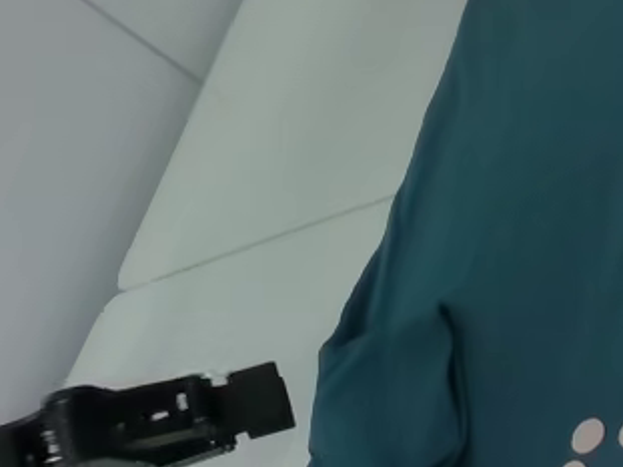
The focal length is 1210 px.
Could you estimate how far the raised white panel at pixel (x=275, y=95) is from the camera? A rough figure will do.
Along the camera's viewing axis, the raised white panel at pixel (x=275, y=95) is 88 cm out.

For this image, determine the depth of the surface at (x=205, y=115). A rough figure will do.
In camera coordinates, the surface at (x=205, y=115) has a depth of 98 cm.

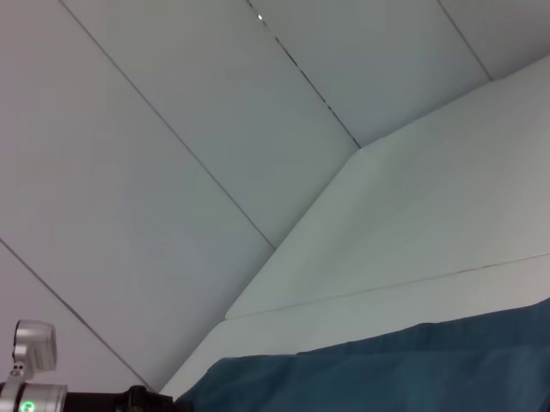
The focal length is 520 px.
Could you estimate how far the surface at (x=27, y=238) is from the camera? A rough figure will do.
Along the camera's viewing axis, the surface at (x=27, y=238) is 91 cm out.

For this image, determine the depth of the surface at (x=204, y=91). A rough figure will do.
In camera coordinates, the surface at (x=204, y=91) has a depth of 116 cm.

